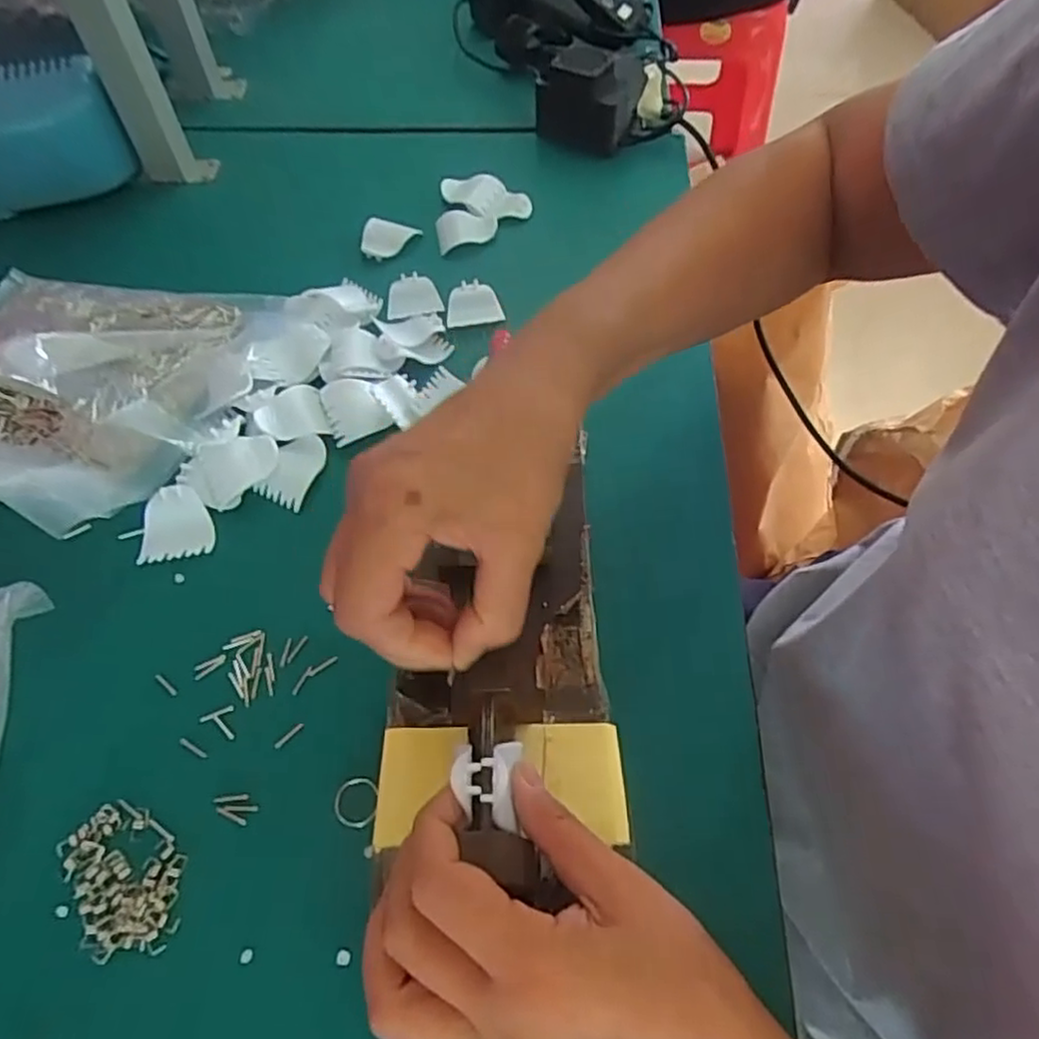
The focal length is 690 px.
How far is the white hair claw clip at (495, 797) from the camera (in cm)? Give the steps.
Opposite edges: (511, 741), (511, 833)
True size ≈ 3.7 cm
Apparent size = 833 - 741 = 92 px
Distance = focal length * true size / apparent size = 690 * 3.7 / 92 = 27.8 cm
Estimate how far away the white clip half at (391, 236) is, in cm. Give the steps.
Opposite edges: (366, 220), (421, 235)
True size ≈ 4.2 cm
Apparent size = sqrt((421 - 366)^2 + (235 - 220)^2) = 57 px
Distance = focal length * true size / apparent size = 690 * 4.2 / 57 = 50.8 cm
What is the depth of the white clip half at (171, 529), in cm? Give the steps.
Opposite edges: (175, 484), (175, 560)
True size ≈ 4.3 cm
Apparent size = 560 - 484 = 76 px
Distance = focal length * true size / apparent size = 690 * 4.3 / 76 = 39.0 cm
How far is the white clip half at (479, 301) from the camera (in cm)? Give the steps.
Opposite edges: (446, 315), (505, 315)
True size ≈ 4.1 cm
Apparent size = 505 - 446 = 59 px
Distance = focal length * true size / apparent size = 690 * 4.1 / 59 = 47.9 cm
